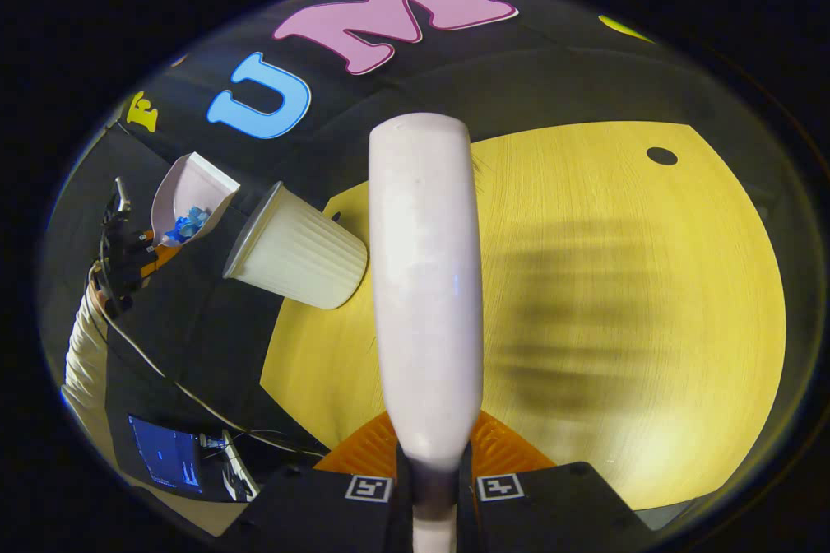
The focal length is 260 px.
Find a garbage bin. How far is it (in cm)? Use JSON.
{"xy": [298, 249], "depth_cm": 41.0}
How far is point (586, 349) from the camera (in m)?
0.240
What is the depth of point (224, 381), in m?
0.753
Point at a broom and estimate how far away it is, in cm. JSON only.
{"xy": [425, 286], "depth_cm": 8.9}
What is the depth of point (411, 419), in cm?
9.4
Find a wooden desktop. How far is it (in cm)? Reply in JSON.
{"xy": [639, 327], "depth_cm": 20.9}
